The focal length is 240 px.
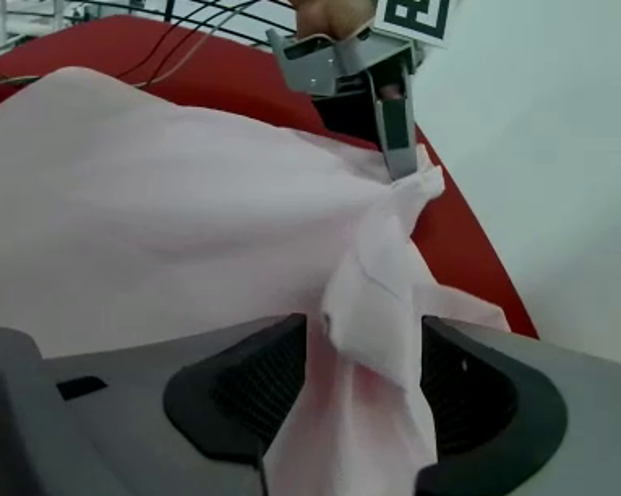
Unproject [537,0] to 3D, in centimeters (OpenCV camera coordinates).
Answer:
(37.2, -41.1, 16.7)

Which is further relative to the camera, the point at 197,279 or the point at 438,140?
the point at 438,140

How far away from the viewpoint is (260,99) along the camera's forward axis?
308mm

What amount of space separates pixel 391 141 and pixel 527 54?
337 mm

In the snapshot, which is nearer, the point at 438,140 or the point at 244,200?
the point at 244,200

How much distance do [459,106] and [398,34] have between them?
353mm

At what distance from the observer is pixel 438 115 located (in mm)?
431

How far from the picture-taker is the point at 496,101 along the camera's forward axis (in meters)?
0.283

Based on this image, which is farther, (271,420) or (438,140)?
(438,140)

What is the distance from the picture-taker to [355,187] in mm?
208

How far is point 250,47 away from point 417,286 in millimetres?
598

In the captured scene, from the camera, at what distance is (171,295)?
0.415 ft

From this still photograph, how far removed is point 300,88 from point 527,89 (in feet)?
1.134

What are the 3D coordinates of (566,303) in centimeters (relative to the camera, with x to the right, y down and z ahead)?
(26.7, 7.7, 18.0)

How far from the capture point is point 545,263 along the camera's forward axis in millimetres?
210

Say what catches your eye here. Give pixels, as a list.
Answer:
- shirt (122,209)

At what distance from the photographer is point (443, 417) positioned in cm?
7.5

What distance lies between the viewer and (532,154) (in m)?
0.228
